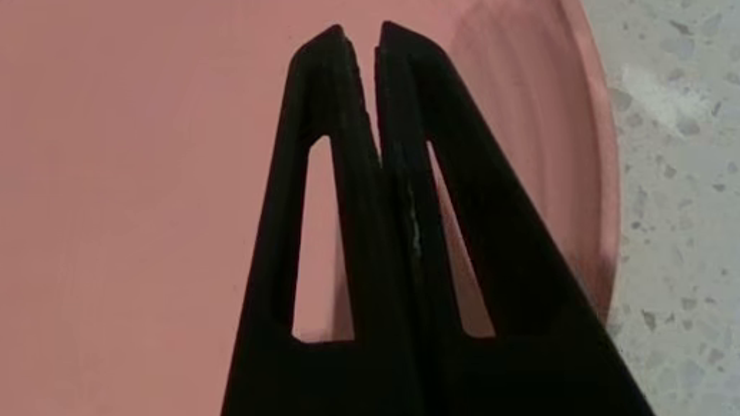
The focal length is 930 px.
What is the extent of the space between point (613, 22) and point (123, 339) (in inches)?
4.79

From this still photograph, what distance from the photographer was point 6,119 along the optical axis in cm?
21.4

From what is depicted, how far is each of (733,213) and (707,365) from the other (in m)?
0.028

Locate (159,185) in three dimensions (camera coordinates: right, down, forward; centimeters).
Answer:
(-4.7, -0.5, 20.3)

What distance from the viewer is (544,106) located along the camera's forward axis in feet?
0.584

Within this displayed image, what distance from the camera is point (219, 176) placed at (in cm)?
20.0

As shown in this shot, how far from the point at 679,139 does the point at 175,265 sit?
0.105 metres

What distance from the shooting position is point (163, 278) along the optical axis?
199 millimetres

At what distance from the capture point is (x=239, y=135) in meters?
0.199

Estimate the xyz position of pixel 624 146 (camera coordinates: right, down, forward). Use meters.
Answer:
(0.049, -0.013, 0.186)

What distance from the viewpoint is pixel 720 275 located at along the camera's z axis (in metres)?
0.177

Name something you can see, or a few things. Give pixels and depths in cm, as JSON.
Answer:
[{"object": "flat pink oval plastic plate", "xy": [27, 147], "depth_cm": 21.2}]

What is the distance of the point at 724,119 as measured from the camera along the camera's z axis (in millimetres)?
182

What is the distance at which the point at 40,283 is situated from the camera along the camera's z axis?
20.6 centimetres

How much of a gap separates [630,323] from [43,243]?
12.5 centimetres
